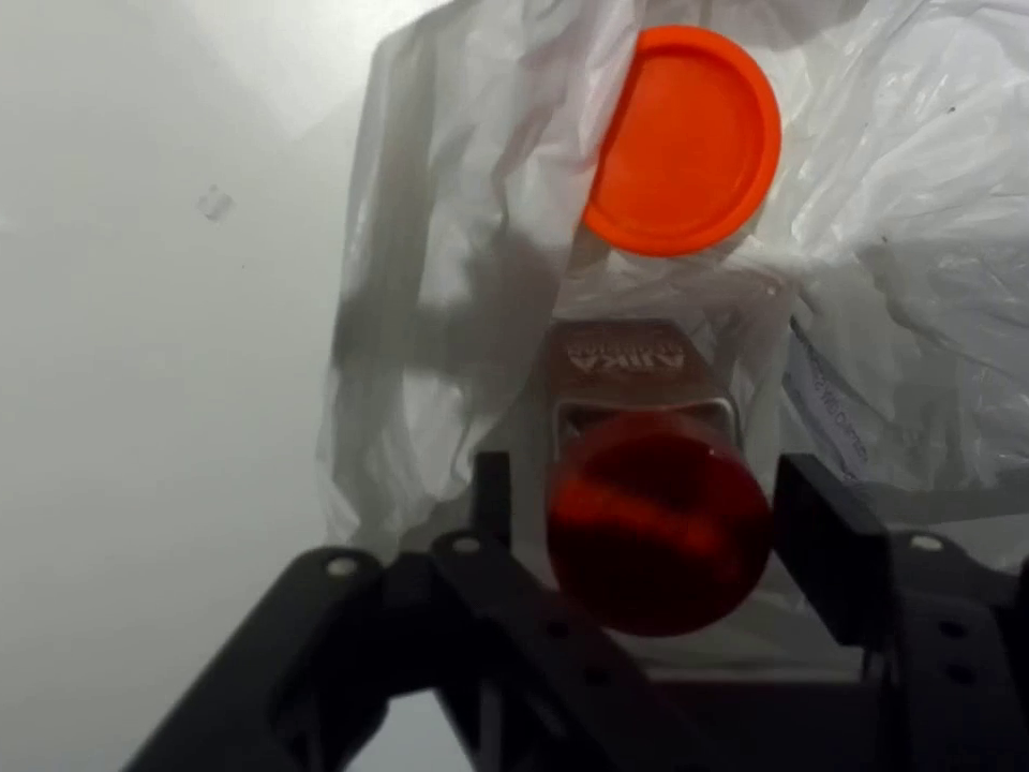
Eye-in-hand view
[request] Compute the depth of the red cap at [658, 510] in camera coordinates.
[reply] 14.8 centimetres
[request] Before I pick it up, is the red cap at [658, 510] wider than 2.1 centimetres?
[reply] yep
